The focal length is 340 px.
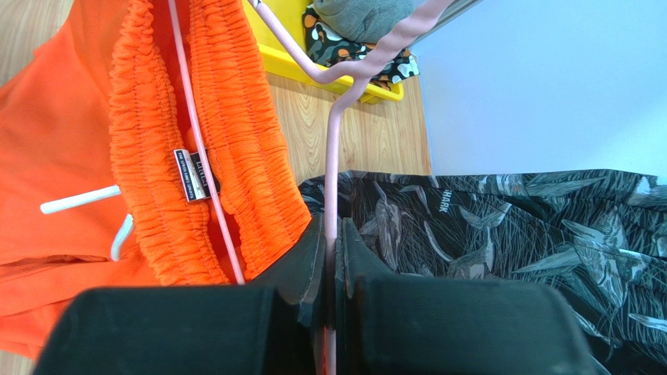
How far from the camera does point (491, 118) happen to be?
2.147ft

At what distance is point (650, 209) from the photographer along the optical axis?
230 millimetres

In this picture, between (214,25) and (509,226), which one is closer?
(214,25)

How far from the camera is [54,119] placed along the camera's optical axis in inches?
11.97

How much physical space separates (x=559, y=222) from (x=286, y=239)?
0.718 ft

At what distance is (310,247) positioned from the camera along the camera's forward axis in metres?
0.106

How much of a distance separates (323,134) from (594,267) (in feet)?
1.323

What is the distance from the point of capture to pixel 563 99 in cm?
56.1

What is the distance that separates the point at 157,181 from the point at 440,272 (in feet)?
0.945

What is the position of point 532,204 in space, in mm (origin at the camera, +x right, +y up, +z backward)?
(165, -15, -270)

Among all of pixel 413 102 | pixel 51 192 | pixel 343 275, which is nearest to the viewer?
pixel 343 275

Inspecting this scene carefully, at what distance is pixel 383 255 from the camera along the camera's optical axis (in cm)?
39.4

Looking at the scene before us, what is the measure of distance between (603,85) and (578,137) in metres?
0.085

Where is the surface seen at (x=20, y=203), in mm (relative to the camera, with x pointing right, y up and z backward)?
(-264, -15, -284)

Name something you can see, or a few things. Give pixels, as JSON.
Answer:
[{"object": "hanger", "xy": [333, 155]}, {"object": "small black label", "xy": [192, 176]}]

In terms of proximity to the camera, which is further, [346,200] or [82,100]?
[346,200]

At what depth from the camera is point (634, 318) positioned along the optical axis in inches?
9.70

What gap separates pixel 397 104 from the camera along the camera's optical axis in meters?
0.714
